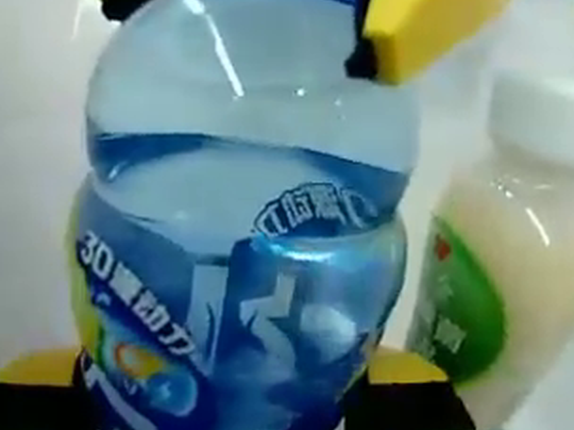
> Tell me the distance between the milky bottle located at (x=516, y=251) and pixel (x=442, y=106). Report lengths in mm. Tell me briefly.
The distance separating the milky bottle located at (x=516, y=251) and pixel (x=442, y=106) is roughly 78 mm.
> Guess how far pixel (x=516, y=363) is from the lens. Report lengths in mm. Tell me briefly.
The range from the camera to pixel (x=516, y=363) is 95 mm.
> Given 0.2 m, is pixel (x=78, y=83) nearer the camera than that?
yes
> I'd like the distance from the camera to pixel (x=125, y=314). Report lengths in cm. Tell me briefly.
The distance from the camera to pixel (x=125, y=314) is 5.9 cm.
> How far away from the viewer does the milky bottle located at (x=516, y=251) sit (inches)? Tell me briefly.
In this image, the depth of the milky bottle located at (x=516, y=251) is roughly 3.5 in.
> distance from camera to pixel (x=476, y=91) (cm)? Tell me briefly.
The distance between the lens and pixel (x=476, y=91) is 14.7 cm.
